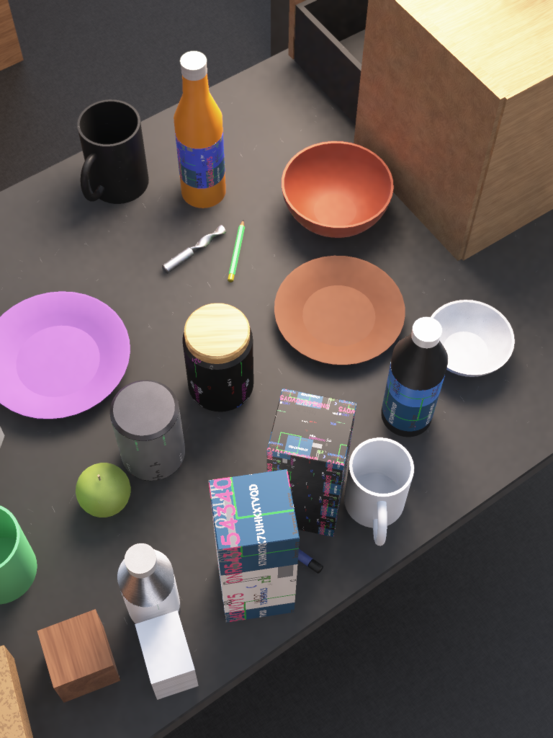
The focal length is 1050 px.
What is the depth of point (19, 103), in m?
2.662
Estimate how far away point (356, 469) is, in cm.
117.6
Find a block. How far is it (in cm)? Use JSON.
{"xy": [166, 655], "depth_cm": 103.6}
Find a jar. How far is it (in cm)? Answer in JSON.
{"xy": [219, 357], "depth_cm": 114.2}
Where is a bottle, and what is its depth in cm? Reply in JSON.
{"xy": [147, 584], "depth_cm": 100.7}
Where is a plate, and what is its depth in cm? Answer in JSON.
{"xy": [60, 354], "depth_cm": 128.1}
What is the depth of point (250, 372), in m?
1.213
